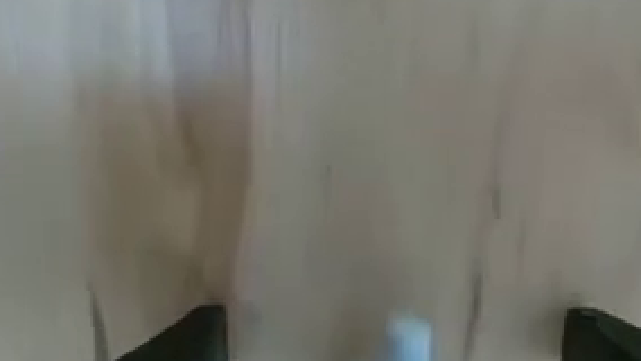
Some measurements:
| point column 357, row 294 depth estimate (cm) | 10 |
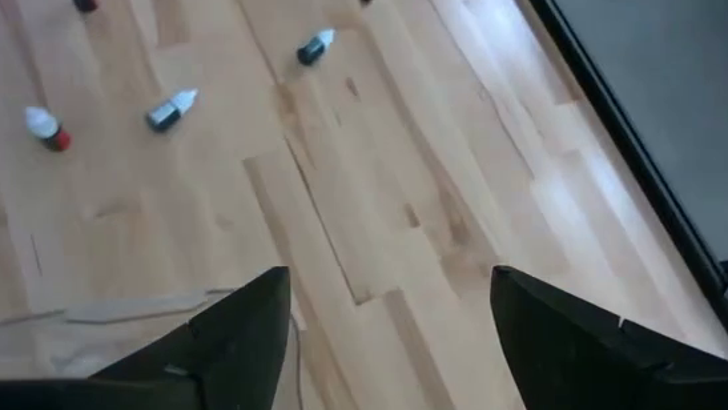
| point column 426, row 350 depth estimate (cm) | 37 |
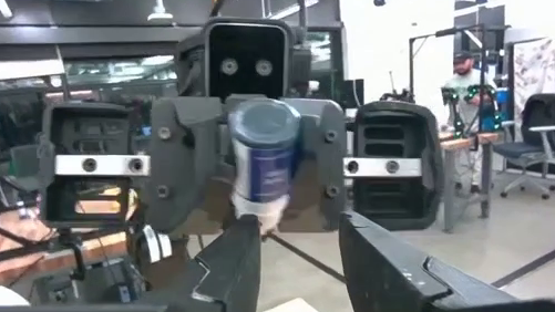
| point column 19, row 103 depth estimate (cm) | 370 |
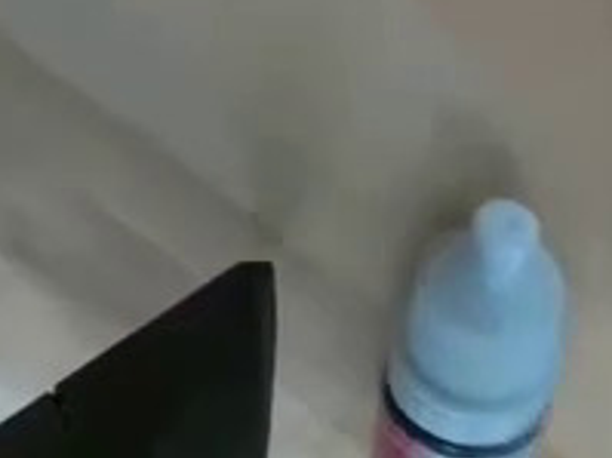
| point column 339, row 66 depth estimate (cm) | 9 |
